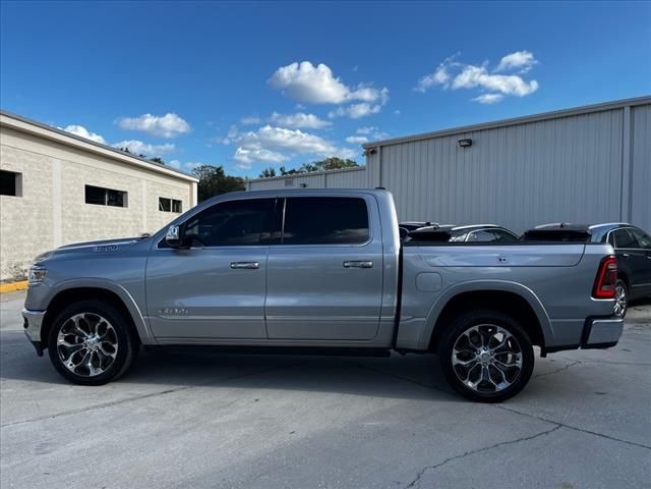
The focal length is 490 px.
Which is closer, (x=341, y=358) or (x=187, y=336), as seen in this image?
(x=187, y=336)

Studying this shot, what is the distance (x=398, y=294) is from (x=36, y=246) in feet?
45.2

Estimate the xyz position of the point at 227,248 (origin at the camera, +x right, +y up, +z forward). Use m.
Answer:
(-0.96, -0.03, 4.81)

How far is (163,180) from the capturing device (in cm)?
2300

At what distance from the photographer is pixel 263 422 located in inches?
162

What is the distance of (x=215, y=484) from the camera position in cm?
312

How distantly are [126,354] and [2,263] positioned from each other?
35.8ft

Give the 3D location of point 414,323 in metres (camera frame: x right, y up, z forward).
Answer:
(0.82, -0.73, 4.53)

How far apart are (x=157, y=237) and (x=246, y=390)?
1777mm

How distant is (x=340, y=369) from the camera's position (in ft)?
18.5

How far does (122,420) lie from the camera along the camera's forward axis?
420cm

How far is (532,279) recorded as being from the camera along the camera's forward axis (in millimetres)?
4367

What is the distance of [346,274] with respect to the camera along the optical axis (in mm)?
4590

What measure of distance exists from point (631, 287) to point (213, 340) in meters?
7.58

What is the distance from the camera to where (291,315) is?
4.66m

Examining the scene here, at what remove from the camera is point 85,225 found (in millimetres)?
17094

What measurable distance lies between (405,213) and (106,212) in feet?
36.3

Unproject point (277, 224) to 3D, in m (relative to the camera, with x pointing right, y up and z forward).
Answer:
(-0.48, 0.20, 4.86)

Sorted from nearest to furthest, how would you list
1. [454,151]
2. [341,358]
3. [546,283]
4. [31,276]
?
[546,283], [31,276], [341,358], [454,151]

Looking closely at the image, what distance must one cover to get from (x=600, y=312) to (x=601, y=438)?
1.10 m

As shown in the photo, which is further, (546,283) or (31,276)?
(31,276)

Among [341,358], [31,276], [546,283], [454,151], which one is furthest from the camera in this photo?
[454,151]

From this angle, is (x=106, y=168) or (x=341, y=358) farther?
(x=106, y=168)
